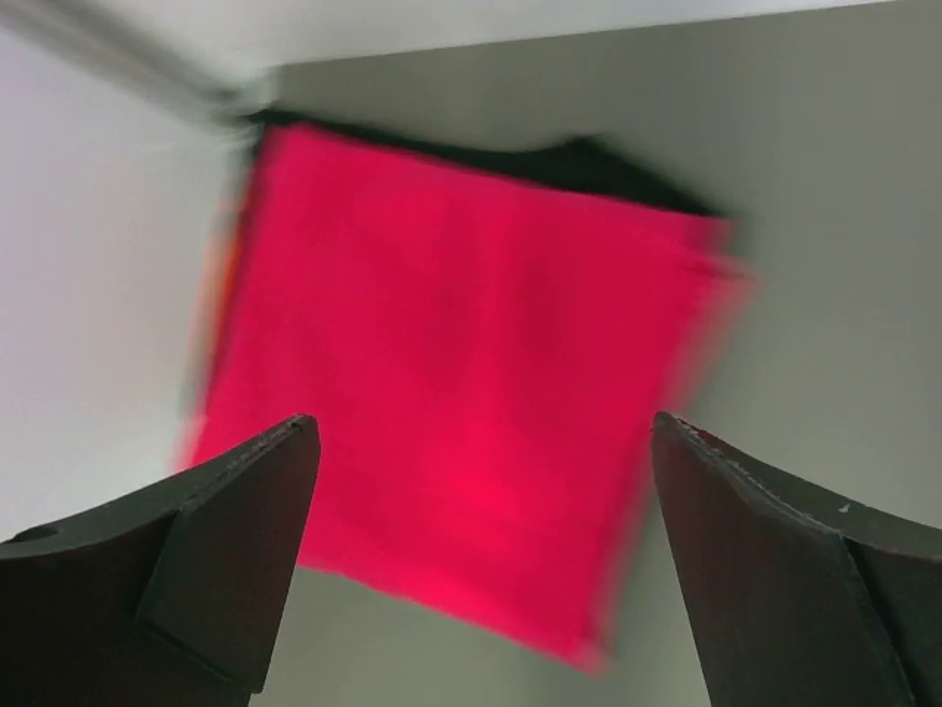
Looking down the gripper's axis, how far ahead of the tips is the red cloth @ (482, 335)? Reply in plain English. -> Around 0.104 m forward.
